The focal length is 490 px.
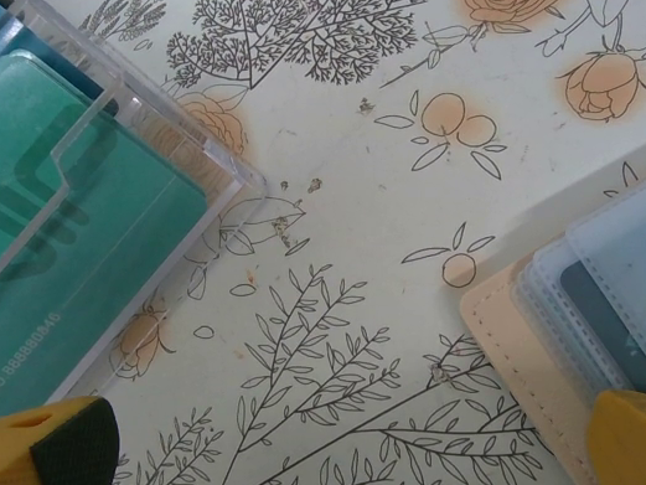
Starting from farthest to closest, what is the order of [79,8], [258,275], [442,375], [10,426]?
[79,8] → [258,275] → [442,375] → [10,426]

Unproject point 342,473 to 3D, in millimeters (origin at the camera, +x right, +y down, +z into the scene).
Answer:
(5, 54, 114)

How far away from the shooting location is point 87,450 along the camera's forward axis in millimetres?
87

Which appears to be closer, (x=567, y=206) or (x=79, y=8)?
(x=567, y=206)

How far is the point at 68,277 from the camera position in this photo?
0.423 ft

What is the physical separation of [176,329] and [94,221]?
3.6 centimetres

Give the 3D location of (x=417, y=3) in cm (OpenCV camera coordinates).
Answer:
(2.7, -7.0, 13.9)

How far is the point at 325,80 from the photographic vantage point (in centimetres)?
14.3

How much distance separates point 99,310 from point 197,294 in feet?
0.085

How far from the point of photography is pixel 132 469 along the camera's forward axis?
13.1cm

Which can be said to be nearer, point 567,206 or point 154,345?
point 567,206

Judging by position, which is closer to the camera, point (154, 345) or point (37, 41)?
point (37, 41)

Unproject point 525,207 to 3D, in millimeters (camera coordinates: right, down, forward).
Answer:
(49, -8, 116)

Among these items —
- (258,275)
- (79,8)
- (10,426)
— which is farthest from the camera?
(79,8)

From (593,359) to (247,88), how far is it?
4.67 inches

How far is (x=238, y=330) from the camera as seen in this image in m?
0.132

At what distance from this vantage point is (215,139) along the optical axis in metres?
0.135

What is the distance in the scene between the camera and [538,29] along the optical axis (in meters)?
0.126

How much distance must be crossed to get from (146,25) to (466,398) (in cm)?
15.8

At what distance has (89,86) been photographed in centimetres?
12.2

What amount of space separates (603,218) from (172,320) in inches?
4.38

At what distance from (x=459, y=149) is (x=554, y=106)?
26mm

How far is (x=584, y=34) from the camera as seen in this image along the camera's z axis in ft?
0.400
